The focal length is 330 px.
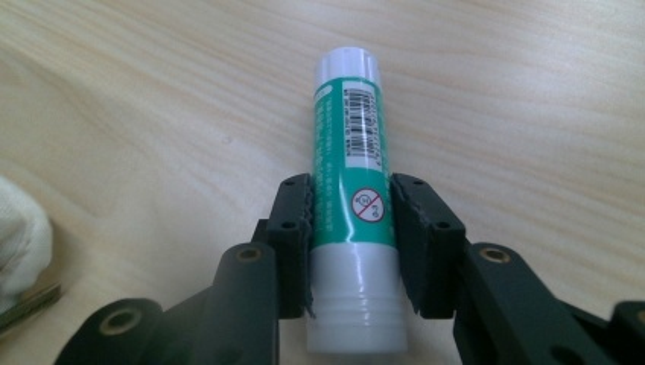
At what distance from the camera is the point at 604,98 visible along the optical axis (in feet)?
0.452

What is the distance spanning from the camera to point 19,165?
0.428 feet

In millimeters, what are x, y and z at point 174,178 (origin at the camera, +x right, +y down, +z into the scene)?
(-56, -1, 126)

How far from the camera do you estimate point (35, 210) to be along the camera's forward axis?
0.332ft

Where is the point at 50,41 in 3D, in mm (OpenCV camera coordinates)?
(-134, -69, 162)

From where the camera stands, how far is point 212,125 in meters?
0.136

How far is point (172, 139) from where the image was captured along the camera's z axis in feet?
0.440

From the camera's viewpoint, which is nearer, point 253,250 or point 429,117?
point 253,250

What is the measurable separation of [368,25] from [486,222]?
10.8cm

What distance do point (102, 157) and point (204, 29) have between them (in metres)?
0.078

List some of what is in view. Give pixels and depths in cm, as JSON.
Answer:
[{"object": "glue stick", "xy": [352, 198], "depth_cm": 8.6}]

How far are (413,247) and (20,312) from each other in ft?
0.368

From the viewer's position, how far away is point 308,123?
0.136 metres

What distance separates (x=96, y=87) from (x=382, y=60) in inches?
5.10

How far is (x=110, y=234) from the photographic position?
0.381 ft

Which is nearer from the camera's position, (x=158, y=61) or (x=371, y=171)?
(x=371, y=171)

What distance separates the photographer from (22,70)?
6.04 inches

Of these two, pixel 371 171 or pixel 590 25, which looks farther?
pixel 590 25
